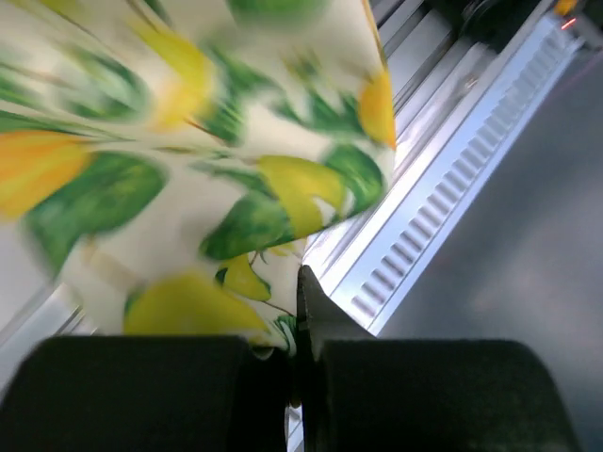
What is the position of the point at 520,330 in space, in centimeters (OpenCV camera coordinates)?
(15.8, 7.3, 26.5)

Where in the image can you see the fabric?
(188, 141)

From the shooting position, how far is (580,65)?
1.056 feet

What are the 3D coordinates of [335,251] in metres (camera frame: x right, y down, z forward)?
(0.022, 0.015, 0.246)

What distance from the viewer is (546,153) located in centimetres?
29.8

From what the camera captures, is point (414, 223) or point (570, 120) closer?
point (414, 223)

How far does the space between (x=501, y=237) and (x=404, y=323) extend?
0.339 feet

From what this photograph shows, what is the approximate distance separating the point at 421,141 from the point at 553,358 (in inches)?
7.34

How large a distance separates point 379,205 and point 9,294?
0.226 meters

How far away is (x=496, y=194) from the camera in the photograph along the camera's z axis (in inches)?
11.07

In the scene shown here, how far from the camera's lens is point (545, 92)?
12.16 inches

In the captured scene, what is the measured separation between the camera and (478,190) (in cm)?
27.8

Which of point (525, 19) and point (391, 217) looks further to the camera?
point (525, 19)

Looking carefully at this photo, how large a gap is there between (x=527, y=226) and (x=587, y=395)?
0.129 m

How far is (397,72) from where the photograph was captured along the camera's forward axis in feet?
0.920

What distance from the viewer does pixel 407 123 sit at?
275mm

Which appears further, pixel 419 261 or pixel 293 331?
pixel 419 261

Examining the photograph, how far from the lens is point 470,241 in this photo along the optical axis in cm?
26.9
